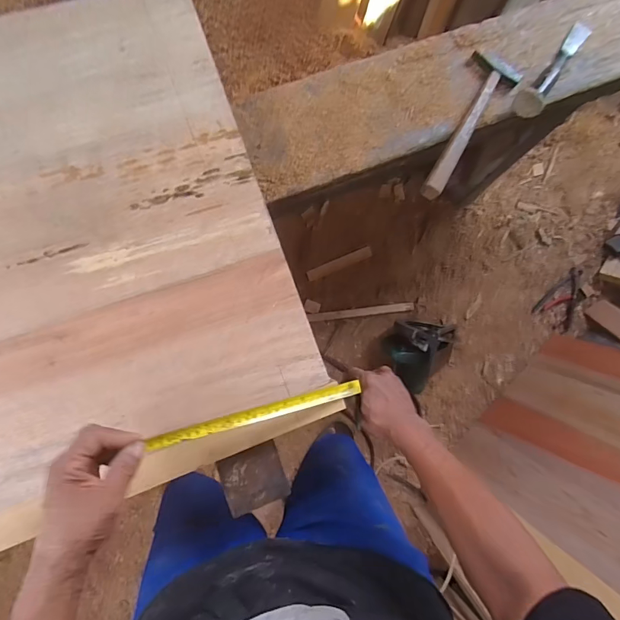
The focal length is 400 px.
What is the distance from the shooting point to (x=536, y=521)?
0.987 m

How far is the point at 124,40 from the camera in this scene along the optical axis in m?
0.551

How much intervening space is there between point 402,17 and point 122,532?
1.626 meters

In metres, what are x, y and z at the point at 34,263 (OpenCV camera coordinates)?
(-0.353, -0.060, 0.511)

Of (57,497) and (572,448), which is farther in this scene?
(572,448)

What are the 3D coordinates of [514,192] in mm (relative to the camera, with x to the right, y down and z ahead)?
(641, -368, 1252)

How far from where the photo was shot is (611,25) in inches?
28.05

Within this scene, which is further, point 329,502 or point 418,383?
point 418,383

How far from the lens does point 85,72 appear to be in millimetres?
534

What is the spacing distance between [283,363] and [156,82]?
424mm

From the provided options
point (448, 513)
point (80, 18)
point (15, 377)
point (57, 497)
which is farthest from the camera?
point (80, 18)

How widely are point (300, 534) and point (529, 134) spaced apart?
911 millimetres

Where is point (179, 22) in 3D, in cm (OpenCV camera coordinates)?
(-18.6, -40.8, 56.6)

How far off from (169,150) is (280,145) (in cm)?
16.9

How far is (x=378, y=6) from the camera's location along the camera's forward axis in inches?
40.73

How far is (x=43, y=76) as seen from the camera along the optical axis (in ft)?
1.726

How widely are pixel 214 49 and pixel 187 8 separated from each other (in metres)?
0.452

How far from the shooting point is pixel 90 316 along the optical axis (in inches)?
20.09

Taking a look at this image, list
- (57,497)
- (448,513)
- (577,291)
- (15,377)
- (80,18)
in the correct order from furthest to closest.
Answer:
1. (577,291)
2. (80,18)
3. (15,377)
4. (448,513)
5. (57,497)

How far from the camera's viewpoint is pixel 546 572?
1.175 feet

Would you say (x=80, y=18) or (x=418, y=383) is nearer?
(x=80, y=18)

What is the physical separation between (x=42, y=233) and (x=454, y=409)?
1159 millimetres

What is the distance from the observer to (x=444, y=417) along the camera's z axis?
124.4 centimetres
